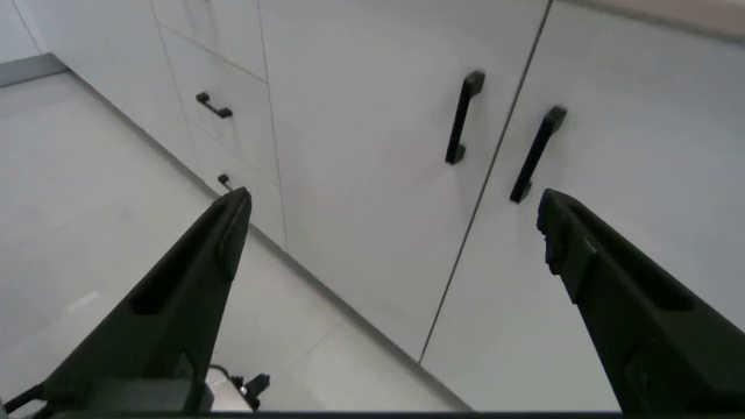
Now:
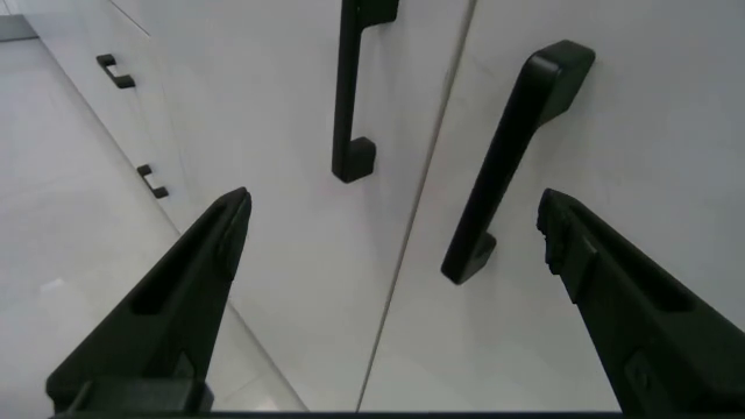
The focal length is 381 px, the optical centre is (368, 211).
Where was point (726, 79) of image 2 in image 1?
[600, 120]
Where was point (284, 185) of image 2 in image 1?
[394, 172]
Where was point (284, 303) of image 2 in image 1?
[378, 252]
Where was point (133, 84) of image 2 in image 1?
[230, 114]
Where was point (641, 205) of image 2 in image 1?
[583, 159]
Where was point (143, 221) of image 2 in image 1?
hidden
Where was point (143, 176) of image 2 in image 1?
[224, 182]
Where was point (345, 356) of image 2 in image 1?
[432, 273]
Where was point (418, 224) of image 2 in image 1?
[490, 180]
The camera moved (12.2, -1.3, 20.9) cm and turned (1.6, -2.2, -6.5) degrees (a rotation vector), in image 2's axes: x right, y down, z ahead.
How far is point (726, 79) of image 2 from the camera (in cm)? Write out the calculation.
In image 1: (600, 120)
Lens distortion: small
Without the rotation = (600, 120) rotated by (-1.6, 2.2, 6.5) degrees = (628, 157)
Shift in x = 628 - 726 = -98 px
Pixels from centre = 628 - 368 = 260 px
Depth = (focal length * move right - pixels from centre * move ahead) / shift = (381 * 12.2 - 260 * 20.9) / (-98) = (4648.2 - 5434) / (-98) = -785.8 / (-98) = 8.0 cm
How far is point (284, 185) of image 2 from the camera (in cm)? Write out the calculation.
In image 1: (394, 172)
Lens distortion: small
Without the rotation = (394, 172) rotated by (-1.6, 2.2, 6.5) degrees = (412, 187)
Shift in x = 412 - 284 = 128 px
Pixels from centre = 412 - 368 = 44 px
Depth = (focal length * move right - pixels from centre * move ahead) / shift = (381 * 12.2 - 44 * 20.9) / 128 = (4648.2 - 919.6) / 128 = 3728.6 / 128 = 29.1 cm
